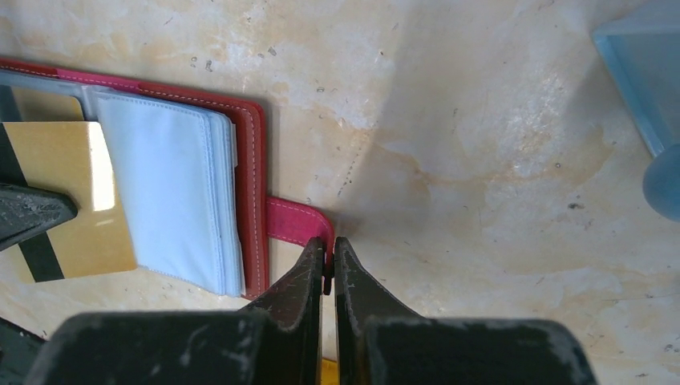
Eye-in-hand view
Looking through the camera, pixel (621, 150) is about 4.3 inches away.
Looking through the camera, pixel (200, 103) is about 5.5 inches away.
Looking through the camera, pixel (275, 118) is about 5.4 inches away.
